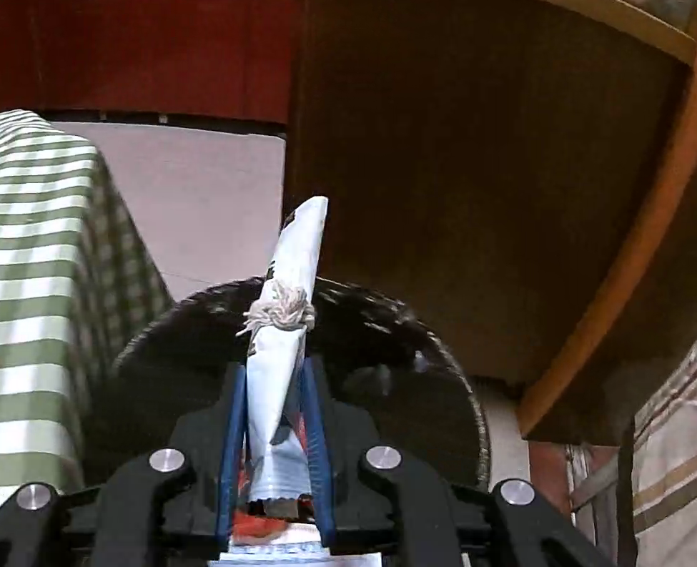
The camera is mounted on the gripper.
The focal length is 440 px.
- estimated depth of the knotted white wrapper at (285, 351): 12.1 centimetres
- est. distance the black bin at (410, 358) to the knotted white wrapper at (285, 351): 18.2 centimetres
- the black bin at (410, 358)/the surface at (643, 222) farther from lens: The surface at (643, 222)
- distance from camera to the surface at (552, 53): 45.6 centimetres
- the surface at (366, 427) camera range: 9.1 centimetres
